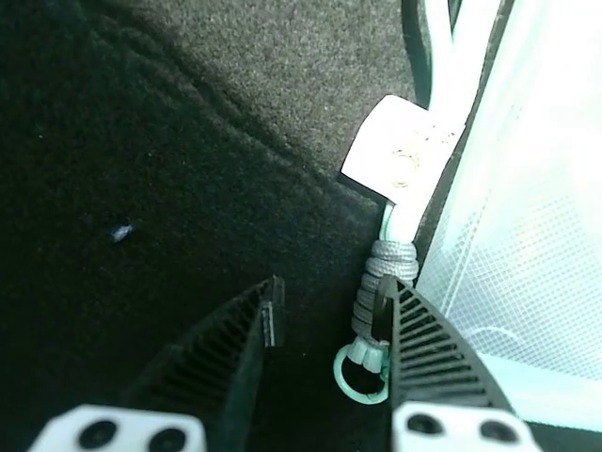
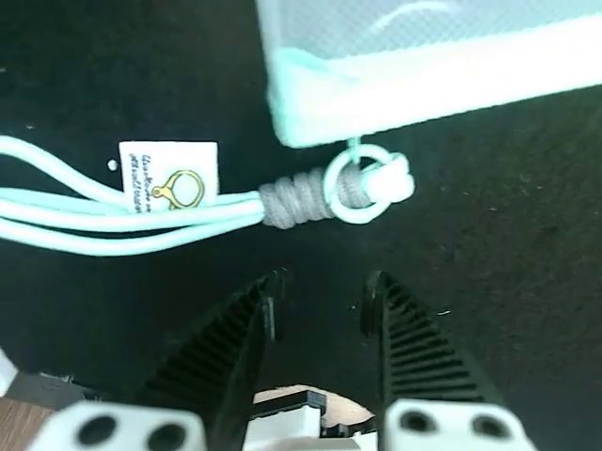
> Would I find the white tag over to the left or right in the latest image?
Left.
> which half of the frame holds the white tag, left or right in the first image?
Right.
